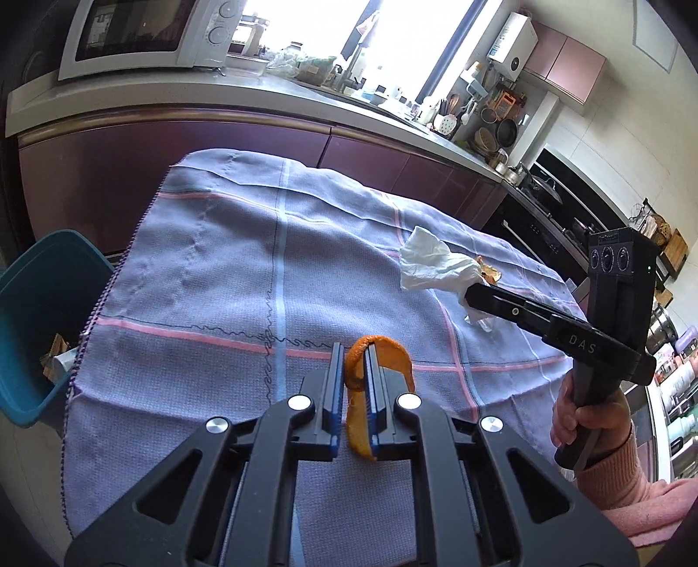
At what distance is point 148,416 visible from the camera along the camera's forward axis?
9.6 cm

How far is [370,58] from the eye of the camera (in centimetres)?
92.3

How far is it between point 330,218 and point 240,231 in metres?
0.111

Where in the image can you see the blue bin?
[39,331]

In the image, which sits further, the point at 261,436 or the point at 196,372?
the point at 196,372

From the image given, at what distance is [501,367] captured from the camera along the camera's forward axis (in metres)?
0.252

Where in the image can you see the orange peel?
(384,355)

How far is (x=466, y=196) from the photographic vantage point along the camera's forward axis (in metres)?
1.335

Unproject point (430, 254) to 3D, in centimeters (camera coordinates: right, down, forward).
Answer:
(5.7, -2.0, 18.9)

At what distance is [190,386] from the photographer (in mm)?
122

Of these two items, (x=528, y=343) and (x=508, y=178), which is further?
(x=508, y=178)

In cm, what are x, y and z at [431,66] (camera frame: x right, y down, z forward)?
(53.6, -144.8, 130.6)

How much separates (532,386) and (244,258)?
1.116 feet

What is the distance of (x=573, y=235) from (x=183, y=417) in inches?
77.93

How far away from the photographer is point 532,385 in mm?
250

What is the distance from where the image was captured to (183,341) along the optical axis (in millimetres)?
133

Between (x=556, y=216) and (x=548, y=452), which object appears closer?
(x=548, y=452)

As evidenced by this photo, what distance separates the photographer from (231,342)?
0.488ft

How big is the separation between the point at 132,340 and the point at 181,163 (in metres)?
0.233
